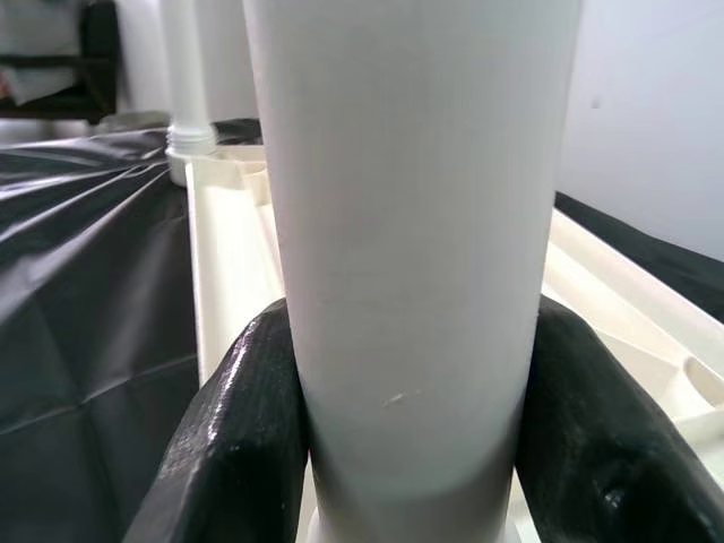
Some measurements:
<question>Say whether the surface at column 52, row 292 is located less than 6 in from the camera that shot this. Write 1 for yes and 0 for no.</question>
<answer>0</answer>
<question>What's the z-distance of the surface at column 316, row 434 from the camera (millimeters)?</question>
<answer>69 mm</answer>
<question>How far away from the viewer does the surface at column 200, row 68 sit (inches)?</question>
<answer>19.6 in</answer>
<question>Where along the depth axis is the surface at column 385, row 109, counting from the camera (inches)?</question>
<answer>2.0 in</answer>
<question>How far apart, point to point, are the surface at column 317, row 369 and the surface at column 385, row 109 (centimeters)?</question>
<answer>3.5 cm</answer>
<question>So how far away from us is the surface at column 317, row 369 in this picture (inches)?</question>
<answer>2.5 in</answer>
